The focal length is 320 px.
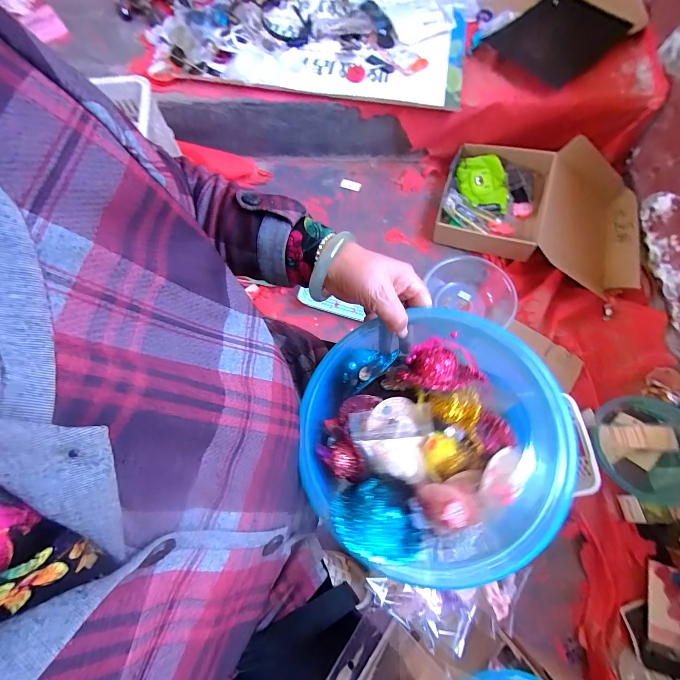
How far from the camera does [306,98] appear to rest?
0.871 m

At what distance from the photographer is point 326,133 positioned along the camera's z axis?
37.94 inches

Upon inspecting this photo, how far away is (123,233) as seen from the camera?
0.546 feet

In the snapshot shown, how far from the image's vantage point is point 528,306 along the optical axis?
2.817ft

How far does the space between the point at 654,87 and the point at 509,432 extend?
3.929 feet

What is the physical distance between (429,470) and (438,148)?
101.7 centimetres

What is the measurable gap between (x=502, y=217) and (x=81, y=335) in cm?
104.4

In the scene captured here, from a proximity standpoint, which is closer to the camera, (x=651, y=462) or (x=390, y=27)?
(x=651, y=462)

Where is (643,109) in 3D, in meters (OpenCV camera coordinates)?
(0.850, -0.646, 0.884)

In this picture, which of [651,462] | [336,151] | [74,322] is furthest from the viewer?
[336,151]

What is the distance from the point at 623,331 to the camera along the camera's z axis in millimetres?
857

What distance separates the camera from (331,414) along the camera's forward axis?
1.140 ft

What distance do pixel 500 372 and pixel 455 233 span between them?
716 millimetres

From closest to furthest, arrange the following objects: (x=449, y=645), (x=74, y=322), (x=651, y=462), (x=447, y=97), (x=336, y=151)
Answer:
1. (x=74, y=322)
2. (x=449, y=645)
3. (x=651, y=462)
4. (x=447, y=97)
5. (x=336, y=151)

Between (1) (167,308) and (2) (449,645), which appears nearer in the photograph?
(1) (167,308)

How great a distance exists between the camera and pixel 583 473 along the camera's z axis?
0.612 m

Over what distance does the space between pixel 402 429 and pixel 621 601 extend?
816 mm

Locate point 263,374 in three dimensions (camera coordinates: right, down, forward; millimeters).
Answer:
(-56, 25, 230)

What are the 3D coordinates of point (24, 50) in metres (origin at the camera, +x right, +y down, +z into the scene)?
(-0.141, -0.129, 0.141)

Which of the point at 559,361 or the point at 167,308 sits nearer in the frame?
the point at 167,308

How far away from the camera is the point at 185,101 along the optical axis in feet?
3.099

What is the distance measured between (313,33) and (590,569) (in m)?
1.550

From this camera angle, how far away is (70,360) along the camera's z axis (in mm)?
130
